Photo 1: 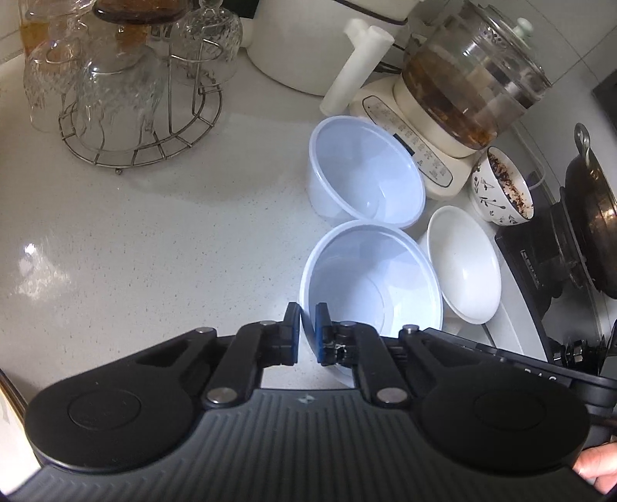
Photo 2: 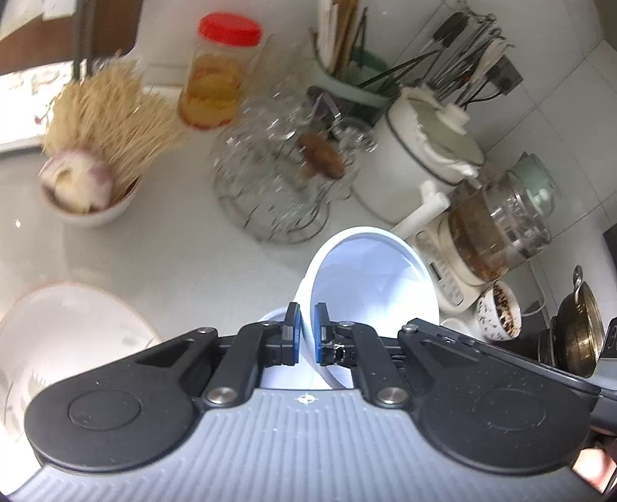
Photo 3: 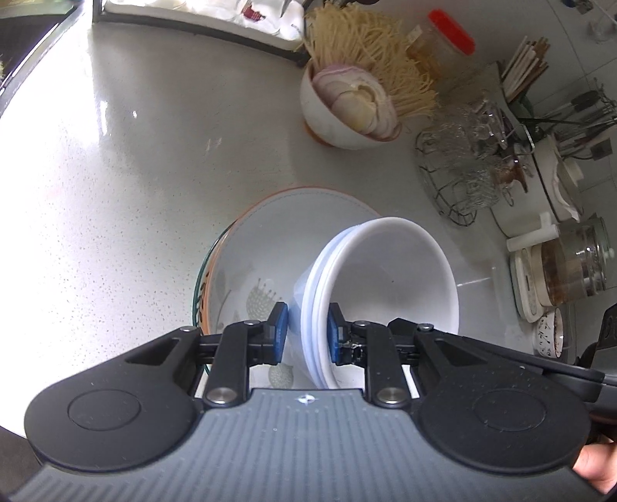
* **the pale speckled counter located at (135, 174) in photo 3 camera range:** 192mm
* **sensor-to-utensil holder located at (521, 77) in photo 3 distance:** 322mm
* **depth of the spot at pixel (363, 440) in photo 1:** 46mm
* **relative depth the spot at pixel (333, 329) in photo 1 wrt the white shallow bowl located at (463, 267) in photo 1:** -175mm
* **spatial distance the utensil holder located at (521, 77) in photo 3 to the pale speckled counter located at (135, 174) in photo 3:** 553mm
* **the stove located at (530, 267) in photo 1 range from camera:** 373mm
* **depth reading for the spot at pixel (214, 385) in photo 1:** 63mm
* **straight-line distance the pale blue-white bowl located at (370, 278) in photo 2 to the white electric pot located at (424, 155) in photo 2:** 238mm
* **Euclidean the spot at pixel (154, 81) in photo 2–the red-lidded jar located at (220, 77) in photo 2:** 141mm
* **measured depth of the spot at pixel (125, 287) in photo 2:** 246mm
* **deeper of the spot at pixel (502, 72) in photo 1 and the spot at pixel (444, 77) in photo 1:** the spot at pixel (444, 77) in photo 1
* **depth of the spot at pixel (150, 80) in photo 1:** 146mm
